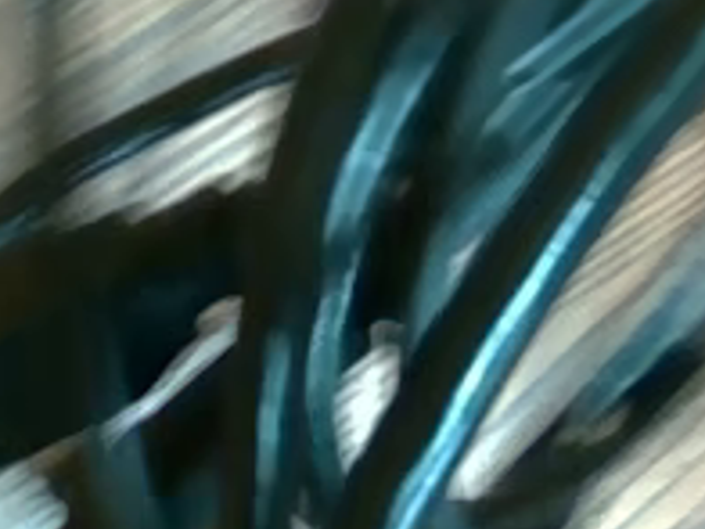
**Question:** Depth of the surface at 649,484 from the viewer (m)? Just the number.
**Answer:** 0.256

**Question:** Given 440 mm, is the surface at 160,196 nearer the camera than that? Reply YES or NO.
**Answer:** YES

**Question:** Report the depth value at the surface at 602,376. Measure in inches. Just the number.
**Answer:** 9.6

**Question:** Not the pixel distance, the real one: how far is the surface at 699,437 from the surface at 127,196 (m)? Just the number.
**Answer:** 0.138

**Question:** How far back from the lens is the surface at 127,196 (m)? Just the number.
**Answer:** 0.193

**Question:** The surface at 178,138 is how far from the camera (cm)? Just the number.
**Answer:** 19.4

